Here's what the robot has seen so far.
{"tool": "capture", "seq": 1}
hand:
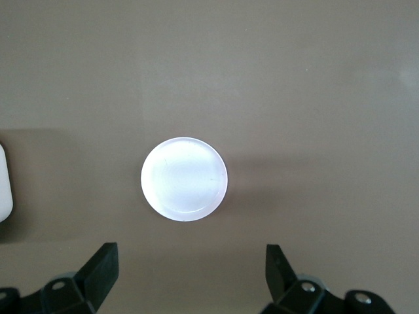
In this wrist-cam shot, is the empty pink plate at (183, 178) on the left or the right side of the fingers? Left.
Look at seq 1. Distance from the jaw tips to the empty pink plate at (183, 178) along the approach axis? 0.392 m.
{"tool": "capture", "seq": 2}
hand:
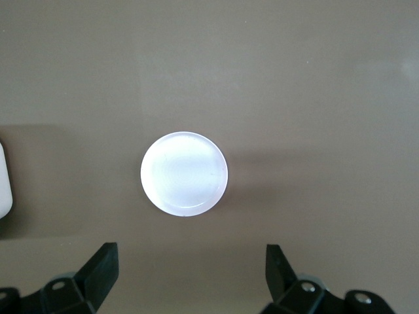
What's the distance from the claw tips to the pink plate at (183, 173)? 0.393 m.
